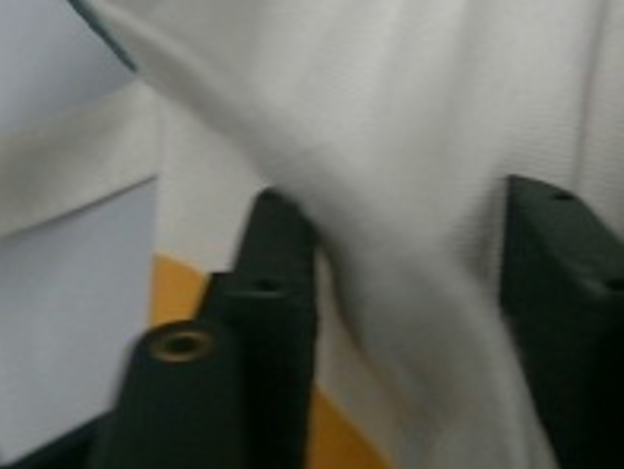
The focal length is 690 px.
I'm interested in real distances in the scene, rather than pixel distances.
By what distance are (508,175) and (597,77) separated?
0.023 meters

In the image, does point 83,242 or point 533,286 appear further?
point 83,242

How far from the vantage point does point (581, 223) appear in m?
0.088

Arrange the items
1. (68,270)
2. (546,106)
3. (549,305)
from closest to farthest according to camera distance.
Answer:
(549,305)
(546,106)
(68,270)

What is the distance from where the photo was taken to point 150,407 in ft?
0.203

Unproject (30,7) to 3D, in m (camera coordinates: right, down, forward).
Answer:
(-0.073, -0.059, 0.178)

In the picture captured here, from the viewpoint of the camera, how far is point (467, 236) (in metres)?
0.108

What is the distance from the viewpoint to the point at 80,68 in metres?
0.172

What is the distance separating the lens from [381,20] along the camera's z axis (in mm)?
141

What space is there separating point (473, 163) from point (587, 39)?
2.8 centimetres

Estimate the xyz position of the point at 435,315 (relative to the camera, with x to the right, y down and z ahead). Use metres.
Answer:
(0.017, 0.011, 0.097)

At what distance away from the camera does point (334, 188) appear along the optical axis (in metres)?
0.103

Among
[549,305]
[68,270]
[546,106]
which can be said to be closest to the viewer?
[549,305]

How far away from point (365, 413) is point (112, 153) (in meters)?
0.089

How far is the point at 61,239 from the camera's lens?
0.537 ft

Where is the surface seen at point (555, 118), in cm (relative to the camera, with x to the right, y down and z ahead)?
(3.8, -1.8, 10.5)

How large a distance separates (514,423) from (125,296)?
0.098 meters

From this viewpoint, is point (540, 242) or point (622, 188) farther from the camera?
point (622, 188)

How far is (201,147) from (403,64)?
0.143 ft

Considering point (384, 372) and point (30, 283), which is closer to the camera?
point (384, 372)

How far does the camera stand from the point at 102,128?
0.162 meters

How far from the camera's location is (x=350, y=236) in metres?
0.102

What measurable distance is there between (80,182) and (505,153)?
10.2 cm
